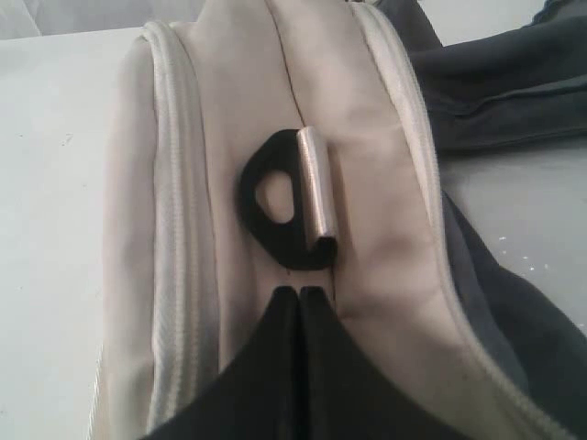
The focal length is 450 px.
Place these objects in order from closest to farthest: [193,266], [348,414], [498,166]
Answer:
1. [348,414]
2. [193,266]
3. [498,166]

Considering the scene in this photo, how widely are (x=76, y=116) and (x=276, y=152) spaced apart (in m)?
0.392

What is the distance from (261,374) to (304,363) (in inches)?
0.68

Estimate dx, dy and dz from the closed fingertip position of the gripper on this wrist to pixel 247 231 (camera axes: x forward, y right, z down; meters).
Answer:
(0.022, -0.016, -0.022)

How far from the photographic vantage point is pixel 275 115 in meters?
0.178

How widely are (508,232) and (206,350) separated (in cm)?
23.2

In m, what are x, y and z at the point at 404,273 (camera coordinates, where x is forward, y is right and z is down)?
(0.141, 0.035, 0.023)

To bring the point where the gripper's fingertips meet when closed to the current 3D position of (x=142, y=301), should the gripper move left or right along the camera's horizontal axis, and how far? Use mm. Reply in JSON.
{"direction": "left", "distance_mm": 39}

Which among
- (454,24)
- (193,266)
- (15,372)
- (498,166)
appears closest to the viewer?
(193,266)

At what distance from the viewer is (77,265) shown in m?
0.312

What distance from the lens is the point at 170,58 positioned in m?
0.160

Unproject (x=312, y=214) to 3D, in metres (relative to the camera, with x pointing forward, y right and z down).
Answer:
(0.150, 0.007, 0.005)

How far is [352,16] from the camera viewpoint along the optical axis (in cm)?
21.4

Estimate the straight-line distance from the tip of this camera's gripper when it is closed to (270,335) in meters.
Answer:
0.030

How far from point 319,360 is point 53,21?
77.5 centimetres

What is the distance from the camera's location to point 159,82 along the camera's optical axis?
153mm

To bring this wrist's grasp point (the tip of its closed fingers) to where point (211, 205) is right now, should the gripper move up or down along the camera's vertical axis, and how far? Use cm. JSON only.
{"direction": "up", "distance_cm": 3.0}

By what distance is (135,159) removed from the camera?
0.441ft

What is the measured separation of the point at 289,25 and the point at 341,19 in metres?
0.024

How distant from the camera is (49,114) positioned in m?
0.486

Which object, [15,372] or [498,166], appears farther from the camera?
[498,166]

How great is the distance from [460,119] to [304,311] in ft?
0.732

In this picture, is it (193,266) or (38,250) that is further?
(38,250)

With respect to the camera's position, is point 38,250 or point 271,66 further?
point 38,250

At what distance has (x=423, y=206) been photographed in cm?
15.2

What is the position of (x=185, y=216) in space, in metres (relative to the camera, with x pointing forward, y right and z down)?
(0.127, -0.030, 0.005)

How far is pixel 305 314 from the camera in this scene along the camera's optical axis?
9.9 cm
